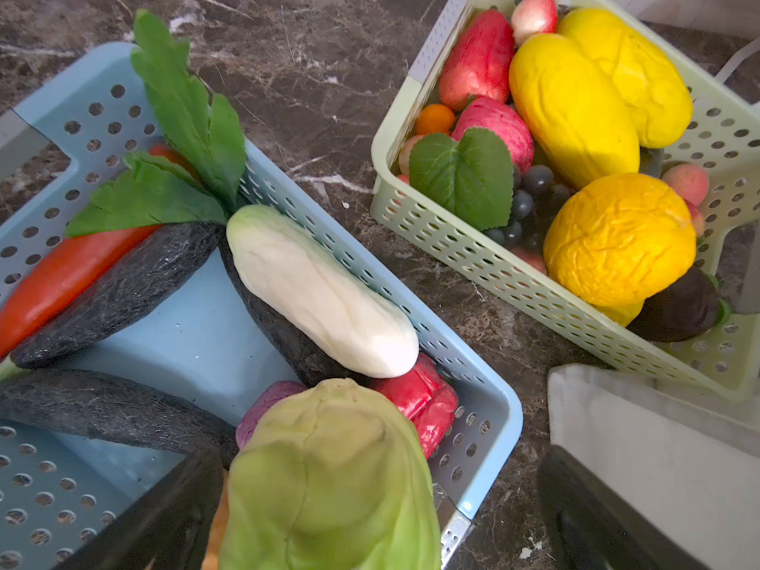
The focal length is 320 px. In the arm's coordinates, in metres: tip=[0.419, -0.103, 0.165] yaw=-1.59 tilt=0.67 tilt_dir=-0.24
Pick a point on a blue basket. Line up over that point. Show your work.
Blue basket: pixel (25, 489)
Where the gripper would land: (338, 396)
Gap right in the picture: about -0.167 m
Gap up in the picture: about -0.035 m
Picture right, in the arm's axes = (cos(yaw), sin(yaw)) = (cos(-1.59), sin(-1.59)) = (-0.019, -1.000)
Picture up, in the arm's axes = (-sin(yaw), cos(yaw)) = (1.000, -0.019)
Move = gap right * picture right + gap up * picture up = -0.167 * (-0.019, -1.000) + (-0.035) * (1.000, -0.019) = (-0.032, 0.168) m
Goal = tip + move = (0.419, -0.103) + (-0.032, 0.168) = (0.387, 0.065) m
Length of the move = sqrt((-0.032)^2 + 0.168^2) = 0.171 m
Lined up to begin with (within 0.02 m)? 0.171 >= 0.02, so no
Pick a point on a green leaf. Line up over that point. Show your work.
Green leaf: pixel (462, 173)
Where the gripper would land: (338, 396)
Gap right in the picture: about 0.069 m
Gap up in the picture: about 0.135 m
Picture right, in the arm's axes = (cos(yaw), sin(yaw)) = (cos(-1.59), sin(-1.59)) = (-0.019, -1.000)
Picture up, in the arm's axes = (-sin(yaw), cos(yaw)) = (1.000, -0.019)
Move = gap right * picture right + gap up * picture up = 0.069 * (-0.019, -1.000) + 0.135 * (1.000, -0.019) = (0.134, -0.072) m
Goal = tip + move = (0.419, -0.103) + (0.134, -0.072) = (0.553, -0.175) m
Length of the move = sqrt(0.134^2 + (-0.072)^2) = 0.152 m
Lined up to begin with (within 0.02 m)? 0.152 >= 0.02, so no
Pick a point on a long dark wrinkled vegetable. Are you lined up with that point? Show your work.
Long dark wrinkled vegetable: pixel (79, 402)
Where the gripper would land: (338, 396)
Gap right in the picture: about -0.152 m
Gap up in the picture: about 0.005 m
Picture right, in the arm's axes = (cos(yaw), sin(yaw)) = (cos(-1.59), sin(-1.59)) = (-0.019, -1.000)
Picture up, in the arm's axes = (-sin(yaw), cos(yaw)) = (1.000, -0.019)
Move = gap right * picture right + gap up * picture up = -0.152 * (-0.019, -1.000) + 0.005 * (1.000, -0.019) = (0.008, 0.152) m
Goal = tip + move = (0.419, -0.103) + (0.008, 0.152) = (0.427, 0.049) m
Length of the move = sqrt(0.008^2 + 0.152^2) = 0.152 m
Lined up (within 0.02 m)? 0.152 >= 0.02, so no
